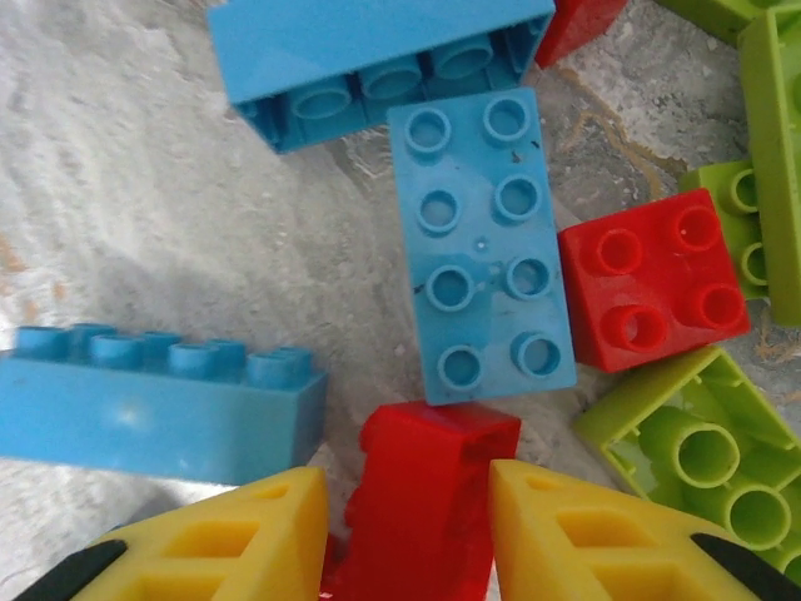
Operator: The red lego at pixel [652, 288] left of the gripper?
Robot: No.
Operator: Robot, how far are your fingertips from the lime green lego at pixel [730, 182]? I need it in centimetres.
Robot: Approximately 9.4 centimetres.
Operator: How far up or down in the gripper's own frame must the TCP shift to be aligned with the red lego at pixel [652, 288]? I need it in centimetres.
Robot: 3.1 centimetres up.
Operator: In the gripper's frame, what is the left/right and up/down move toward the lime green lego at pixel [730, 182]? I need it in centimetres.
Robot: 7.1 centimetres right and 5.0 centimetres up.
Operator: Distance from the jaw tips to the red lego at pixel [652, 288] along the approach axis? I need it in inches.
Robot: Approximately 0.9 inches.
